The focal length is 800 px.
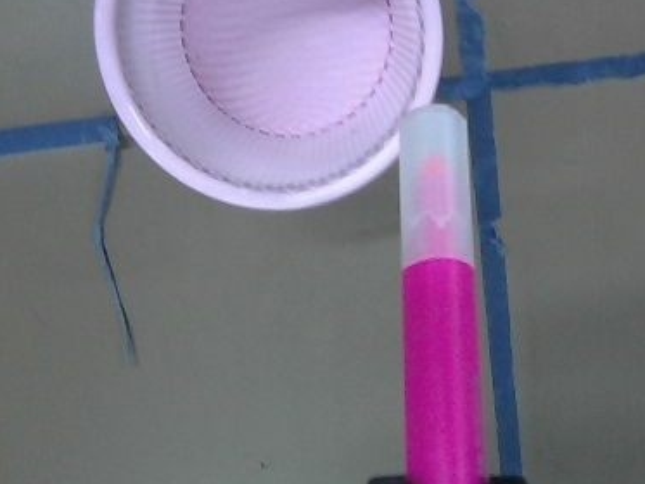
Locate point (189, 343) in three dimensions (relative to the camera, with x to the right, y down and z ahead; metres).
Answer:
(-0.055, 0.042, 0.341)

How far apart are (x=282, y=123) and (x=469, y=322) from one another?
0.164 metres

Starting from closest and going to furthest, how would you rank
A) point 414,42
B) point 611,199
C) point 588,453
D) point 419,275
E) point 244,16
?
1. point 419,275
2. point 414,42
3. point 244,16
4. point 611,199
5. point 588,453

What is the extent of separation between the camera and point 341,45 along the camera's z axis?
0.977ft

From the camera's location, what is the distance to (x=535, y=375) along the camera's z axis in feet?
1.129

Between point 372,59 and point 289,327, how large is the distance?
0.116 meters

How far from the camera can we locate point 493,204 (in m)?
0.323

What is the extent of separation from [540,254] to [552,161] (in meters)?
0.039

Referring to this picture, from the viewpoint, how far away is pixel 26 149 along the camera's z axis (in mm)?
319

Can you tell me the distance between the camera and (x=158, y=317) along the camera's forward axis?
1.110 ft

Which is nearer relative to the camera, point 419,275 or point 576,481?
point 419,275

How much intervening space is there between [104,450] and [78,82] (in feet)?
0.514

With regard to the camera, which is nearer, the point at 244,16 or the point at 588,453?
the point at 244,16

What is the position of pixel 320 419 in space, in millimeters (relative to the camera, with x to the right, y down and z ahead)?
(-1, 77, 351)

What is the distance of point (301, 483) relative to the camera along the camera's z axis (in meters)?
0.360

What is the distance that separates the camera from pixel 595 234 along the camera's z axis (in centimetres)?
32.6

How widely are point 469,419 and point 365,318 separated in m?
0.185

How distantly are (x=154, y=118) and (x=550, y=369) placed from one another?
0.207 metres

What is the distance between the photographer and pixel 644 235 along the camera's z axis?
32.6 cm

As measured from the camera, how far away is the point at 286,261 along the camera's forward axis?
0.330 meters

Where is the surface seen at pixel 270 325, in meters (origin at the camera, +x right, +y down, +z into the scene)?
(-0.021, 0.035, 0.339)

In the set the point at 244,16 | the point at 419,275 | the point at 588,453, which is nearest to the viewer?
the point at 419,275
